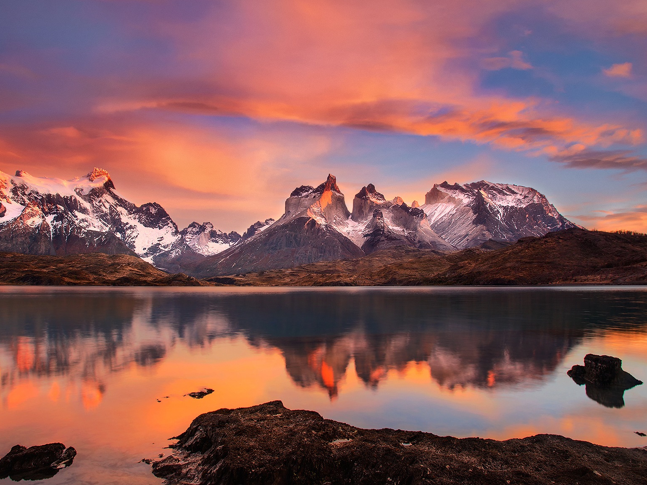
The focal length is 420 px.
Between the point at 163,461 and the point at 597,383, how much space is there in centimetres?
2907

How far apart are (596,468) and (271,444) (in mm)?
11356

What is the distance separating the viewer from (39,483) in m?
14.4

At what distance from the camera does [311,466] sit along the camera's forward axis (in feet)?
46.9

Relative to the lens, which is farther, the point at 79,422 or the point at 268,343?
the point at 268,343

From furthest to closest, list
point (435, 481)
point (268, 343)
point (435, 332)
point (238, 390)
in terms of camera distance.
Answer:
point (435, 332) → point (268, 343) → point (238, 390) → point (435, 481)

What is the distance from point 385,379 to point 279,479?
18.7 m

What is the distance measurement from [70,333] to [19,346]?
1181cm

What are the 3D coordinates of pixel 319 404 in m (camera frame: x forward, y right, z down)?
(24.47, -0.28, 9.61)

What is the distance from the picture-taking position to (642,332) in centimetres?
6162

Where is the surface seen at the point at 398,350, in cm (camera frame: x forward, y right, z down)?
(4510, 796, 1168)

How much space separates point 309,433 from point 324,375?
15.6 m

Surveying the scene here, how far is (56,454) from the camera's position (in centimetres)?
1631

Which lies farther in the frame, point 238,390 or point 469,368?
point 469,368

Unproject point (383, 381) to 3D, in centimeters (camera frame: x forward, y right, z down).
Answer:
(3075, 433, 1024)

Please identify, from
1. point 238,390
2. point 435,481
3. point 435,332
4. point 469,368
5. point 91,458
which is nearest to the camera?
point 435,481

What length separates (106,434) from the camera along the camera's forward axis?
19444mm

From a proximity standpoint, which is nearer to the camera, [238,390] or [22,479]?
[22,479]

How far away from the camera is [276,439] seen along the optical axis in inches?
640

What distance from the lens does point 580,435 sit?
67.4 ft

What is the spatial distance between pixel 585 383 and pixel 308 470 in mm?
25315

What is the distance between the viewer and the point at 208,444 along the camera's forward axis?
17.0 meters

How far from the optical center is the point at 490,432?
2057cm
